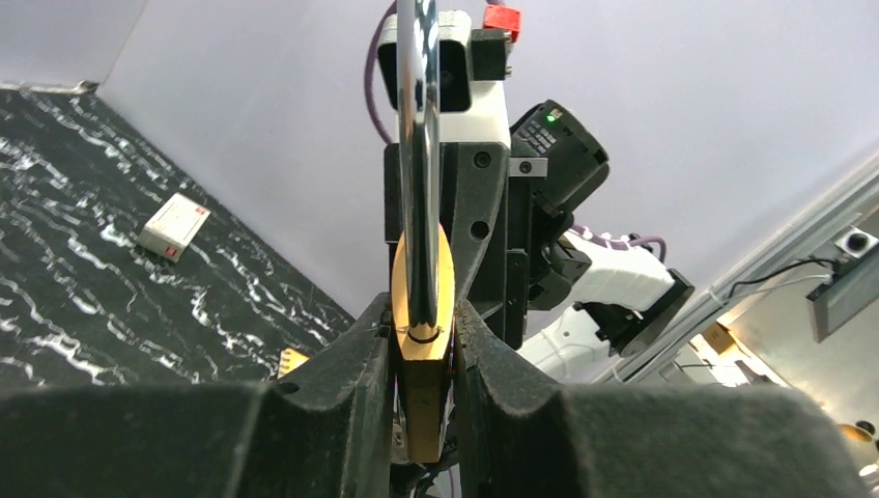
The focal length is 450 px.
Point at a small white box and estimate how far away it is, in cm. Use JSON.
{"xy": [172, 227], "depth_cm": 60.1}
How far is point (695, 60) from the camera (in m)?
0.65
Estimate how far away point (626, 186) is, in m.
0.72
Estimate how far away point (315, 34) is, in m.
0.72
